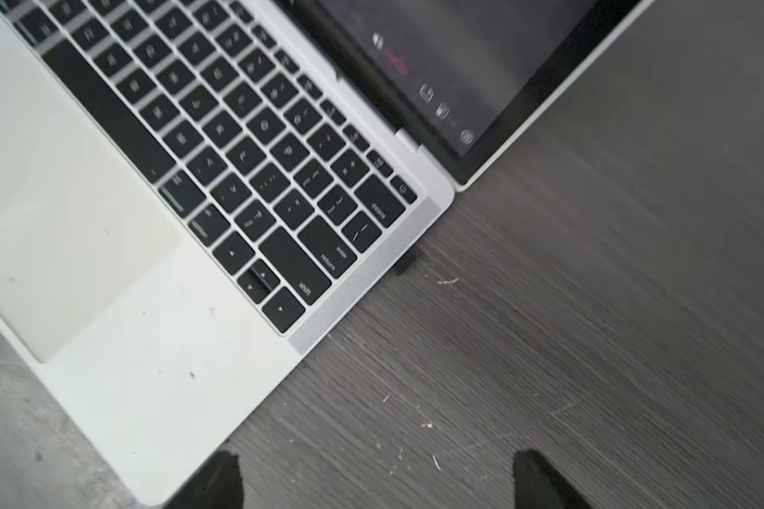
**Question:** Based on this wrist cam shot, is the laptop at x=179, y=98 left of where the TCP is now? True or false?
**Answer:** true

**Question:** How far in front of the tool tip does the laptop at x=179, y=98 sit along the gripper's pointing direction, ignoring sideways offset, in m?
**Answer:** roughly 0.163 m

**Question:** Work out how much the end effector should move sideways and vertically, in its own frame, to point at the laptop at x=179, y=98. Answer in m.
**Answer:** left 0.114 m, then up 0.058 m

